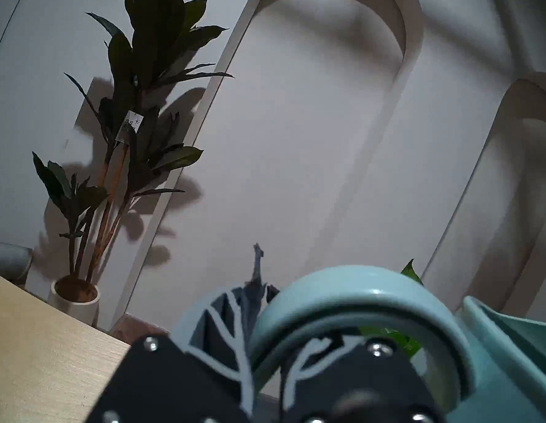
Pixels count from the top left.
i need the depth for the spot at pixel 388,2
Roughly 145 centimetres
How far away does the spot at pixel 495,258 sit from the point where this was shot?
Roughly 172 centimetres
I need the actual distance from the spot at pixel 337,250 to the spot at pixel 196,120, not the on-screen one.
Roughly 94 centimetres
